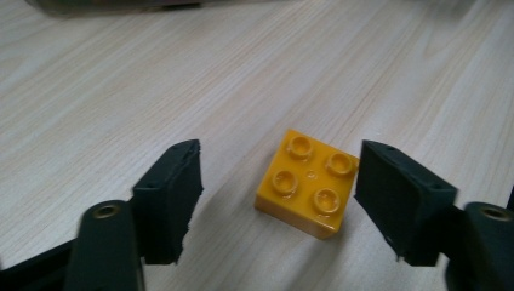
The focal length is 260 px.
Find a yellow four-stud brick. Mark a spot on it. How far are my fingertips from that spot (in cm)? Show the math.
Where the fingertips would meet: at (279, 163), depth ≈ 11.4 cm
Yellow four-stud brick: at (307, 181), depth ≈ 10.2 cm
Ahead = object depth - fingertip depth = 10.2 - 11.4 = -1.2 cm
Right of the fingertips ≈ 1.0 cm
Down from the fingertips ≈ 0.6 cm
Distance = √(ahead² + right² + down²) = √((-1.2)² + 1.0² + 0.6²) = 1.7 cm
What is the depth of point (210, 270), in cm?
10.2
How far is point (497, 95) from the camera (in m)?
0.15
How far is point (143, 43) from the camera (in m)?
0.16
